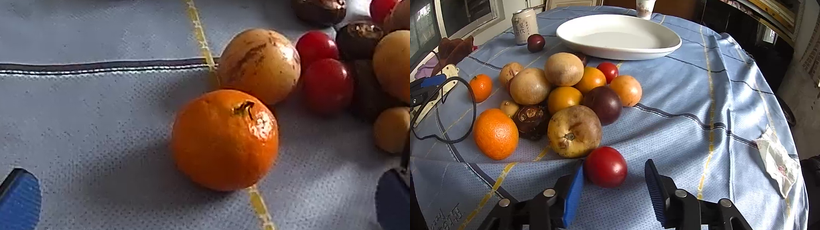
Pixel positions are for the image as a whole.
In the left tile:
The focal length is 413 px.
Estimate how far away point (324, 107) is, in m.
0.219
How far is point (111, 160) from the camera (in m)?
0.183
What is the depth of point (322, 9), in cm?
28.5
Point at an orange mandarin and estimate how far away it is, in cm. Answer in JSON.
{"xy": [225, 141], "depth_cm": 16.2}
